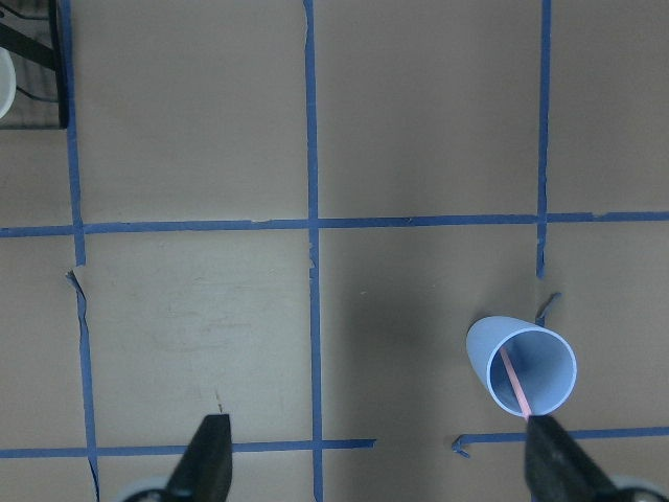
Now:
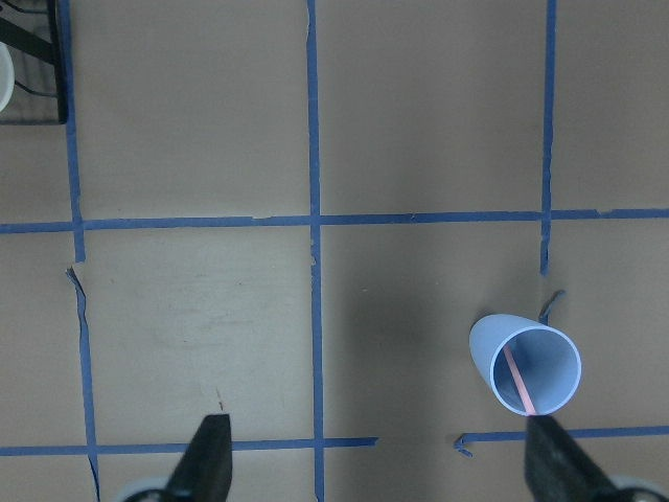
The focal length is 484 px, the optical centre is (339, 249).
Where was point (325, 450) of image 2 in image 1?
[324, 451]
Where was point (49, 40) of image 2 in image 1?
[50, 46]
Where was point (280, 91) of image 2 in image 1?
[279, 96]
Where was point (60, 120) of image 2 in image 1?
[60, 125]
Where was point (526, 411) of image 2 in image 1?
[522, 412]
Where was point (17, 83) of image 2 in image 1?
[18, 88]
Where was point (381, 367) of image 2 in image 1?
[379, 369]
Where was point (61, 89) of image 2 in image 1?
[62, 94]
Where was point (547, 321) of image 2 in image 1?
[543, 323]
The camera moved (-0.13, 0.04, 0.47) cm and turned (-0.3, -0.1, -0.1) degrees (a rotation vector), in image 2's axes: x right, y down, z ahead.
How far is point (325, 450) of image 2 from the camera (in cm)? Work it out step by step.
In image 1: (324, 451)
Lens distortion: small
With the camera's turn undone = (324, 451) rotated by (0.3, 0.1, 0.1) degrees = (325, 448)
Shift in y = 448 - 450 = -2 px, too small to triangulate
Estimated depth: about 52.3 cm
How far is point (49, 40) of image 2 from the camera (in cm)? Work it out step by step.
In image 1: (50, 46)
Lens distortion: small
With the camera's turn undone = (50, 46) rotated by (0.3, 0.1, 0.1) degrees = (51, 43)
Shift in y = 43 - 40 = 3 px, too small to triangulate
Estimated depth: about 46.6 cm
